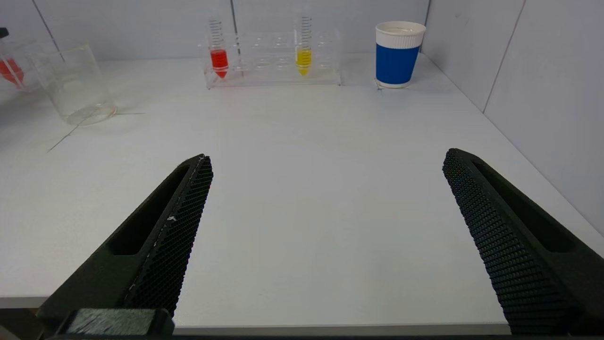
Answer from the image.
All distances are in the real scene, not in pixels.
distance the spot at (353, 220) and the spot at (133, 122)
~36.1 cm
What is the range offset of the spot at (353, 220) behind the spot at (390, 303)?
~6.5 cm
Find the depth of the spot at (375, 162).
~35.6 cm
What's the 3D distance the spot at (375, 162) to the spot at (390, 303)?
~17.4 cm
dist the spot at (52, 236) to the spot at (582, 137)?
~49.7 cm
Is the spot at (52, 236) more in the foreground than the spot at (133, 122)? (yes/no)
Yes
camera to the spot at (582, 137) distance pls
~28.1 cm
The spot at (379, 169) — depth?
~34.7 cm
